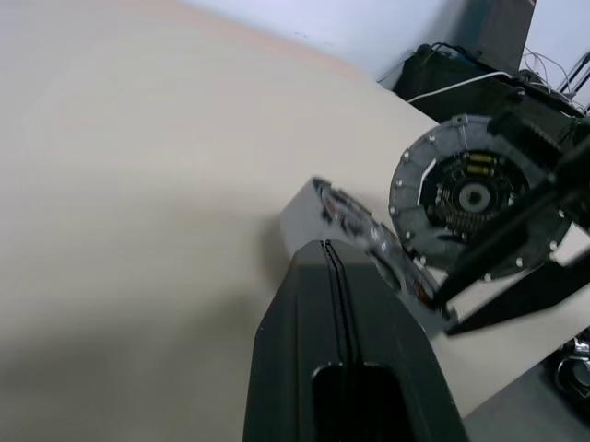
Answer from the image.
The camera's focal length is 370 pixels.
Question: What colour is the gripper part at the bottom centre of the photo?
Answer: Black

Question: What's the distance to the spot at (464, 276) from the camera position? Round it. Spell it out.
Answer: fifteen centimetres

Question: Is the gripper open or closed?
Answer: It can't be told for sure from this view

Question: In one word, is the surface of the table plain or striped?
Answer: Plain

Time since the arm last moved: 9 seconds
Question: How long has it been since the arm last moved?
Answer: 9 seconds

